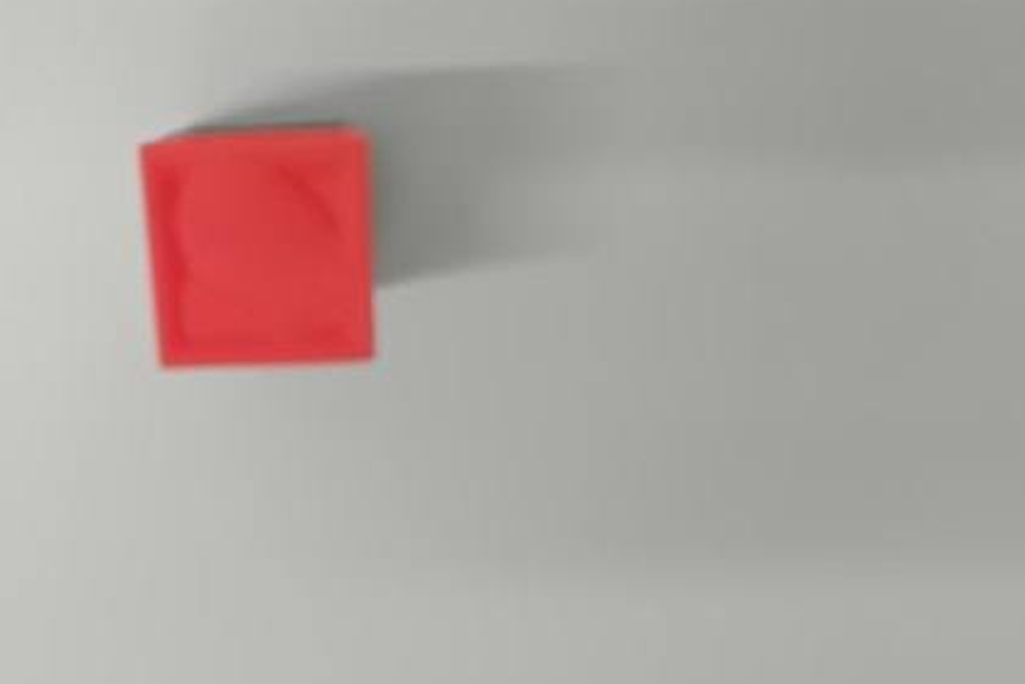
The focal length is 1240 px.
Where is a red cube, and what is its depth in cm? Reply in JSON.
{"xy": [261, 247], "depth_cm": 30.4}
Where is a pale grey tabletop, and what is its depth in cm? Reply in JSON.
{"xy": [352, 650], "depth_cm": 45.2}
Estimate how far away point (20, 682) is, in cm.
45.4
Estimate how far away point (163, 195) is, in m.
0.299
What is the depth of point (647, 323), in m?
0.416
